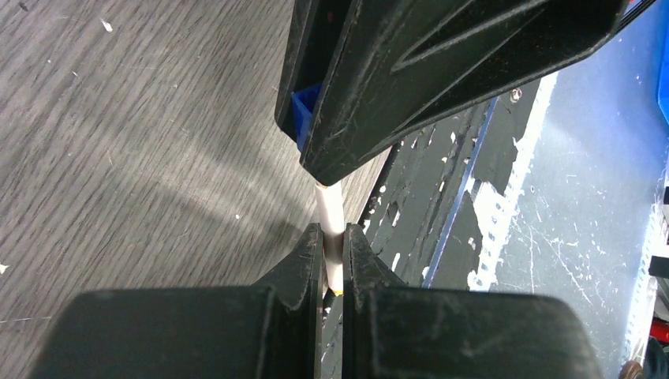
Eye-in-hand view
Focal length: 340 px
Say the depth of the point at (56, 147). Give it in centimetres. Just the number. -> 10.3
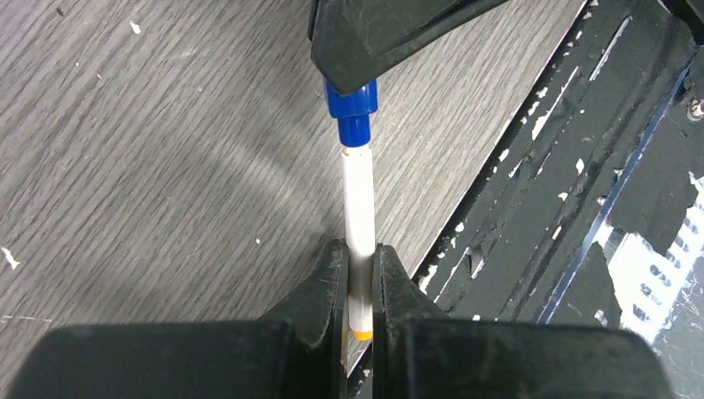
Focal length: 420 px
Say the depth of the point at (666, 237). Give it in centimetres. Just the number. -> 19.8
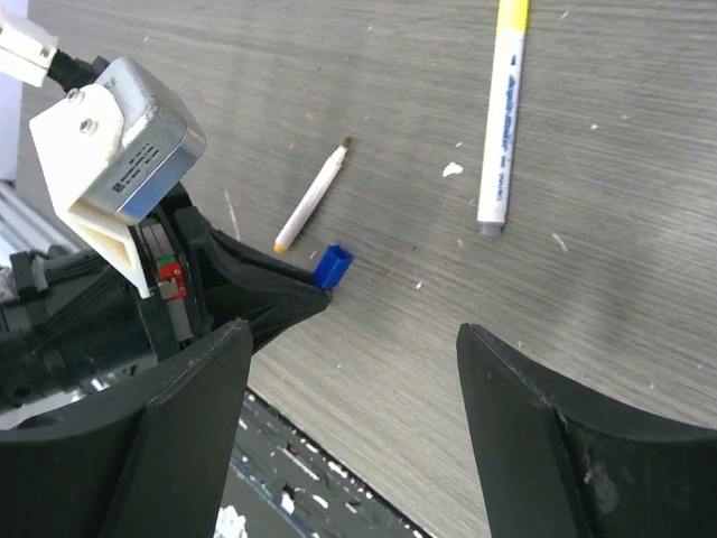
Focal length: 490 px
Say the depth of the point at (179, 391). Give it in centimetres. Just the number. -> 9.4
